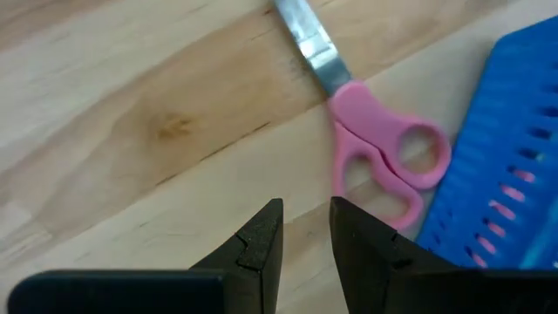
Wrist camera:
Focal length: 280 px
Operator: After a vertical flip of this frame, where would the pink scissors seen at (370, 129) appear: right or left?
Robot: right
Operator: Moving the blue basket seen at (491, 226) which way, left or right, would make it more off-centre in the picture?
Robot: right
